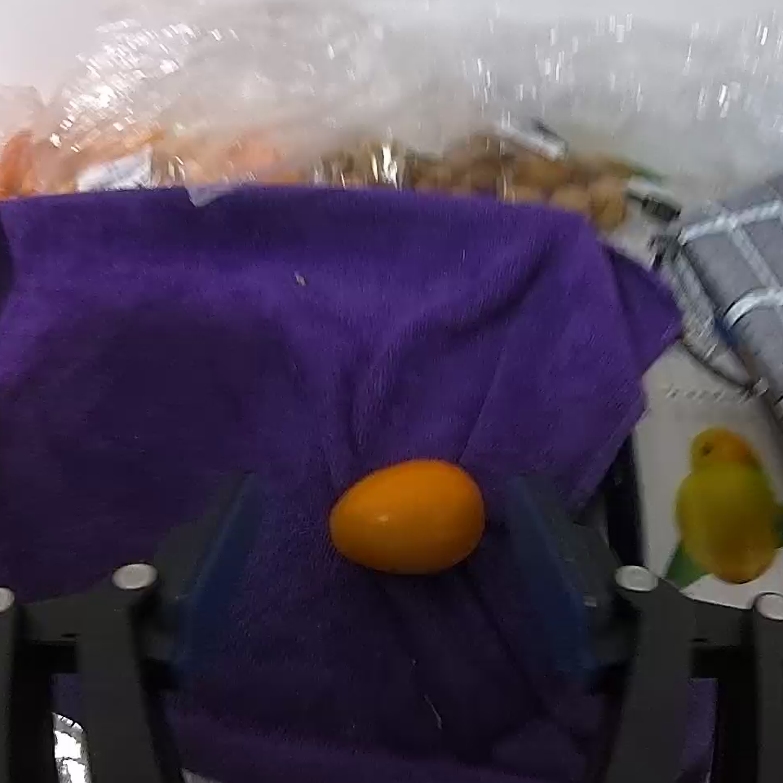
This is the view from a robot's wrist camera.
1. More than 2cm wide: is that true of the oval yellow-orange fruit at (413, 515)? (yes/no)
yes
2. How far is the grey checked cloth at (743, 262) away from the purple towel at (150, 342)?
My estimate is 25.7cm.
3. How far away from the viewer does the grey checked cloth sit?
17.4cm from the camera.
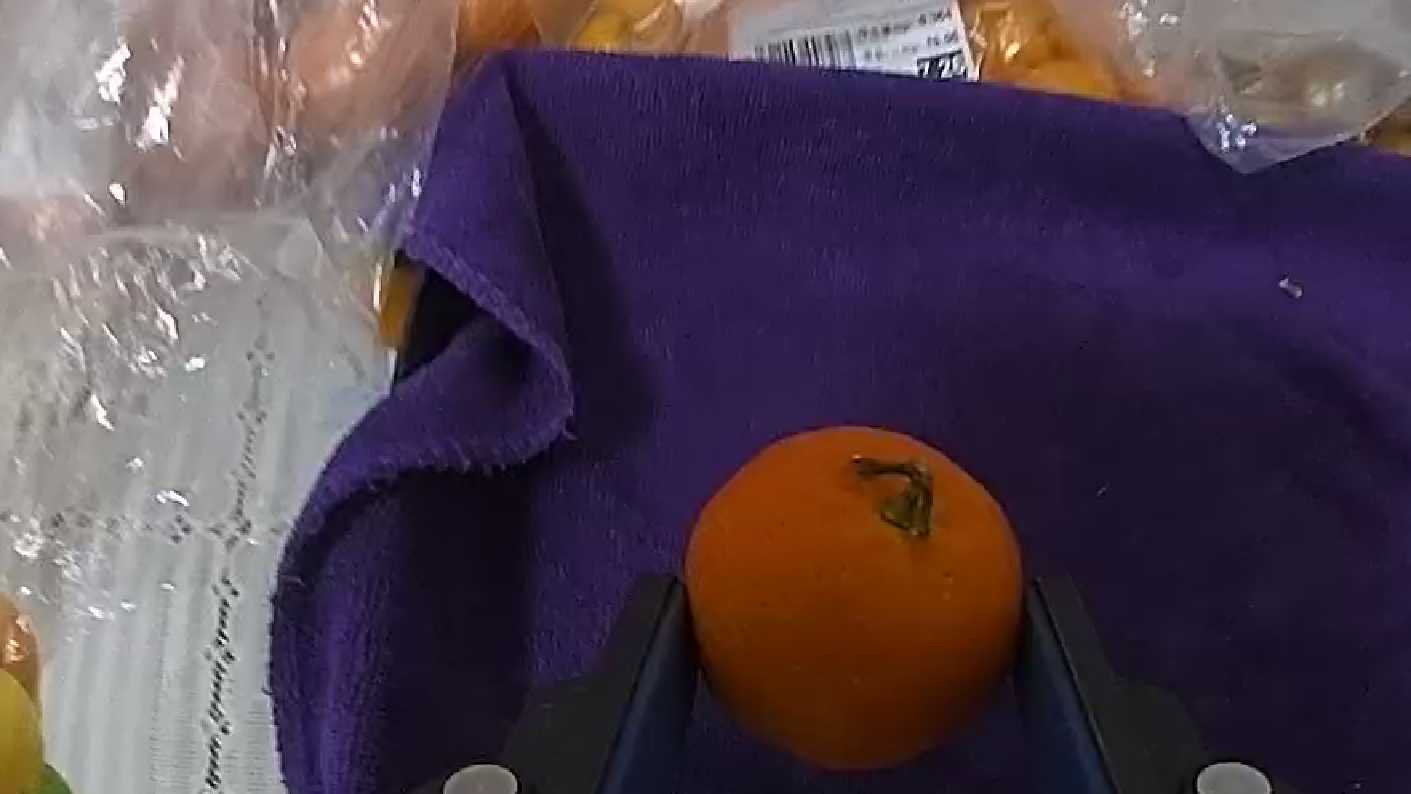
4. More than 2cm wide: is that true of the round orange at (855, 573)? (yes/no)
yes
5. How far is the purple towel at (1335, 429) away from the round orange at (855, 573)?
My estimate is 16.9cm.
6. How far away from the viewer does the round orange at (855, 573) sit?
10.2cm from the camera.
